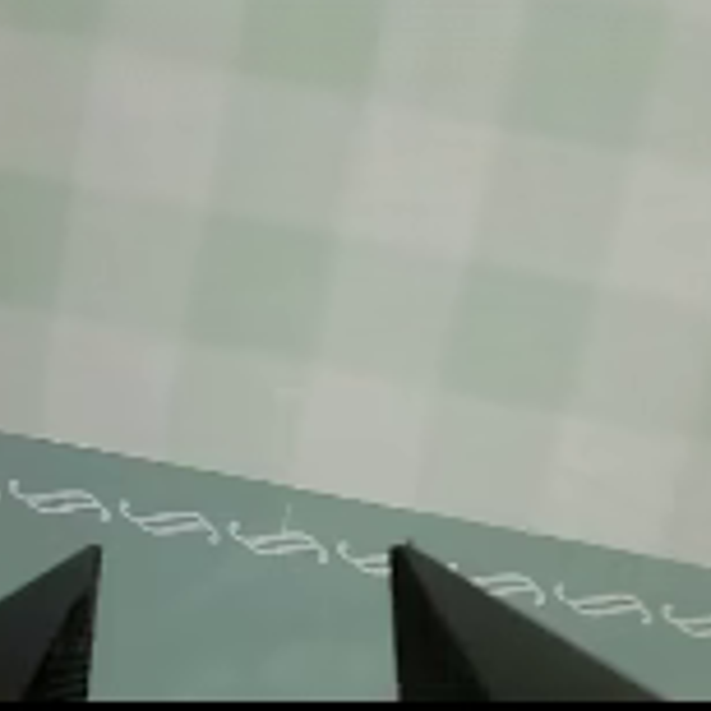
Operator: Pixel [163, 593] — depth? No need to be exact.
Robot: 33 centimetres
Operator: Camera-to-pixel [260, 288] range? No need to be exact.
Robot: 32 centimetres
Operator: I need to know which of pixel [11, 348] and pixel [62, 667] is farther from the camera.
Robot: pixel [11, 348]
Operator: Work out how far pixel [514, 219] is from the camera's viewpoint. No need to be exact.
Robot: 33 centimetres
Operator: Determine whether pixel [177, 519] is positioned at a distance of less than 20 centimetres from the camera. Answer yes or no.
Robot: no
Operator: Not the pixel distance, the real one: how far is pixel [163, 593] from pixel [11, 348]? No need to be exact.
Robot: 9 centimetres
